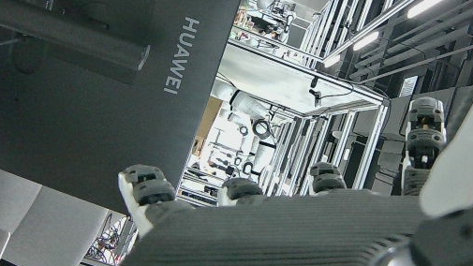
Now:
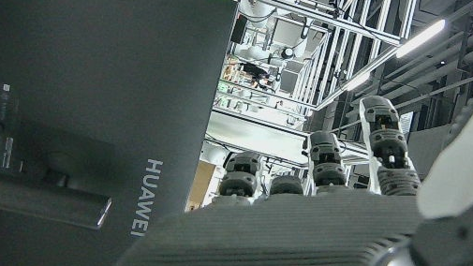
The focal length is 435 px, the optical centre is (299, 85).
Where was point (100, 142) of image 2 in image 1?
out of view
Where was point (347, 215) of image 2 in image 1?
on the gripper
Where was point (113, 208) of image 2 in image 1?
[150, 60]
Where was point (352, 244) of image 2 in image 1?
on the gripper
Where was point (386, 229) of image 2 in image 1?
on the gripper
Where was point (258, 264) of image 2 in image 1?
on the gripper
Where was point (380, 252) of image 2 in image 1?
on the gripper
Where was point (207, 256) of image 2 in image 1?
on the gripper
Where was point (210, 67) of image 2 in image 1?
out of view
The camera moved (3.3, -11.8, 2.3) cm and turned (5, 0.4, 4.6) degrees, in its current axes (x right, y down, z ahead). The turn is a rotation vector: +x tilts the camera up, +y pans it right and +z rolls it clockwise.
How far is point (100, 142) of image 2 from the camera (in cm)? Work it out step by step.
Match in image 1: out of view, so can't triangulate
Depth by eye ≈ 53.5 cm
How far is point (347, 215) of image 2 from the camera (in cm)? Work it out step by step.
Match in image 1: it moves with the camera, so can't triangulate
Depth by eye ≈ 9.9 cm
